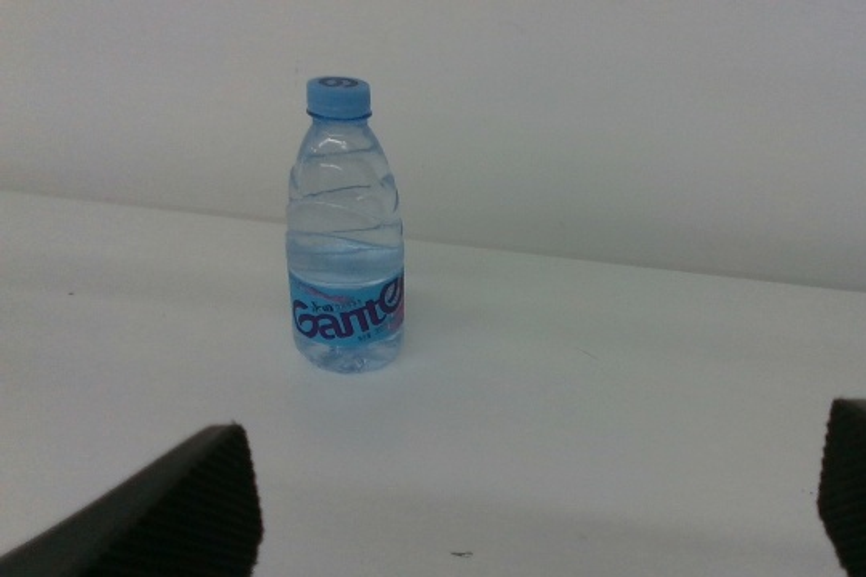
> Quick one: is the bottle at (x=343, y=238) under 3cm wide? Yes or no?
No.
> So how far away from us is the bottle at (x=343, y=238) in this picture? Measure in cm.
~38.6cm.
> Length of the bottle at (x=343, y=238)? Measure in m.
~0.163m.
